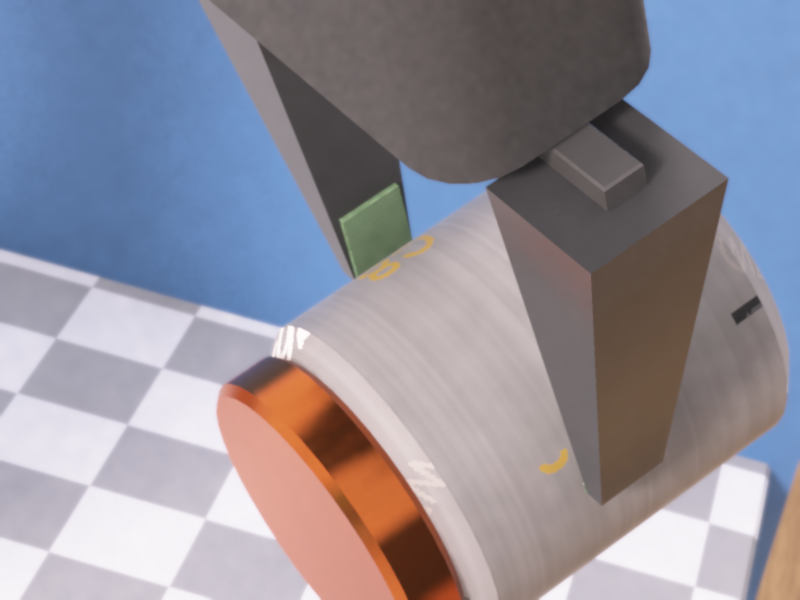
Estimate depth: the jar located at (467, 426).
1) 42.7 inches
2) 85.9 inches
3) 21.2 inches
3) 21.2 inches
What's the depth of the spot at (325, 27) in this frame?
1) 8.4 inches
2) 3.9 inches
3) 1.8 inches
4) 18.2 inches
4) 18.2 inches
Now find how far the jar located at (467, 426) is from the spot at (446, 335).
1) 0.4 inches
2) 0.8 inches
3) 1.5 inches
2) 0.8 inches
How far does the camera sit from the spot at (432, 497)?
1) 30.7 inches
2) 21.2 inches
2) 21.2 inches
Between the spot at (513, 249) and the spot at (1, 336), which is further from where the shot was taken?
1) the spot at (1, 336)
2) the spot at (513, 249)
1) the spot at (1, 336)
Looking at this photo, what's the depth of the spot at (81, 217)?
1) 42.9 inches
2) 26.4 inches
1) 42.9 inches
Looking at this photo, would you say the spot at (446, 335) is nearer to the camera than the spot at (476, 189)?
1) No
2) Yes
2) Yes
